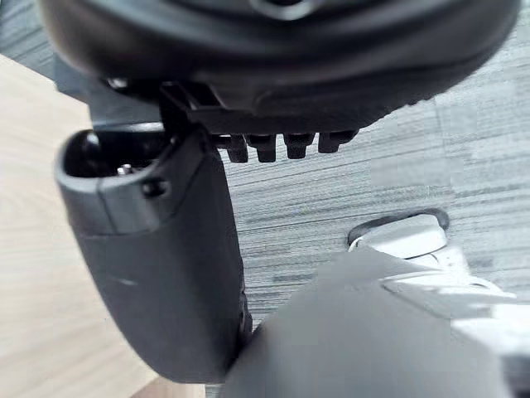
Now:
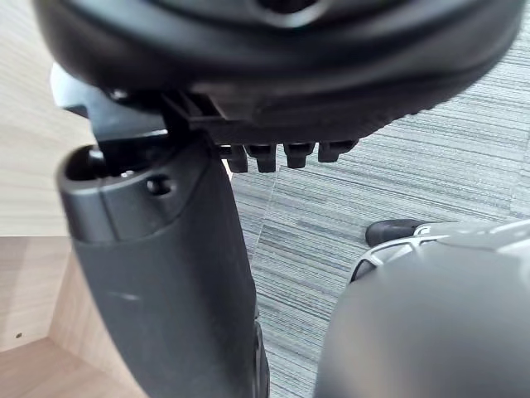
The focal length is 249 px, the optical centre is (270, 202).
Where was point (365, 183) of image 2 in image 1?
[317, 219]
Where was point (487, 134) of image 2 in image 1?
[401, 134]
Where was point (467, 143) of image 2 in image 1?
[387, 148]
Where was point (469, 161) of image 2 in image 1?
[396, 164]
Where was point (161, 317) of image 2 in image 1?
moved
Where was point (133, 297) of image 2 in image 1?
moved
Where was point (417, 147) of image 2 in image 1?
[347, 169]
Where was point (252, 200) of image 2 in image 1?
hidden
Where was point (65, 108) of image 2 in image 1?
moved
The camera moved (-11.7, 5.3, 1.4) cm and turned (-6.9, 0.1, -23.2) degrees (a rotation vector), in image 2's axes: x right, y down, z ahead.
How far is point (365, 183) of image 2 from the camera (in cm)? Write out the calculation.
Same point in image 1: (317, 219)
Lens distortion: small
Without the rotation = (317, 219) rotated by (6.9, -0.1, 23.2) degrees = (312, 207)
Disparity in x = 312 - 365 = -53 px
Pixels from centre = 312 - 270 = 42 px
Depth = (focal length * move right - pixels from centre * move ahead) / disparity = (249 * (-11.7) - 42 * 1.4) / (-53) = (-2913.3 - 58.8) / (-53) = -2972.1 / (-53) = 56.1 cm
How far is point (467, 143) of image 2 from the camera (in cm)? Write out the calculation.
Same point in image 1: (387, 148)
Lens distortion: small
Without the rotation = (387, 148) rotated by (6.9, -0.1, 23.2) degrees = (407, 169)
Disparity in x = 407 - 467 = -60 px
Pixels from centre = 407 - 270 = 137 px
Depth = (focal length * move right - pixels from centre * move ahead) / disparity = (249 * (-11.7) - 137 * 1.4) / (-60) = (-2913.3 - 191.8) / (-60) = -3105.1 / (-60) = 51.8 cm
